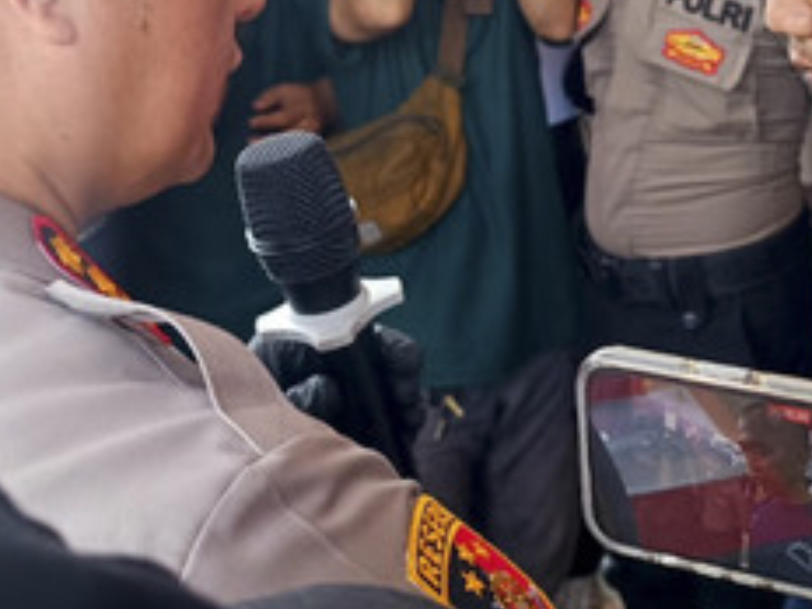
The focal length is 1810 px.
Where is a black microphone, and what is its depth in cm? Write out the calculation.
Position in the image: (323, 278)
Opposite edges: (267, 138), (404, 474)
Apparent span = sqrt((404 - 267)**2 + (474 - 138)**2) = 363 px
True span ~ 20.5 cm
Distance from the camera = focal length * true span / apparent span = 1810 * 20.5 / 363 = 102.2 cm
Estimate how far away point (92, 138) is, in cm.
87.2
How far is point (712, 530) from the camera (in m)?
0.927
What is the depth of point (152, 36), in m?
0.886
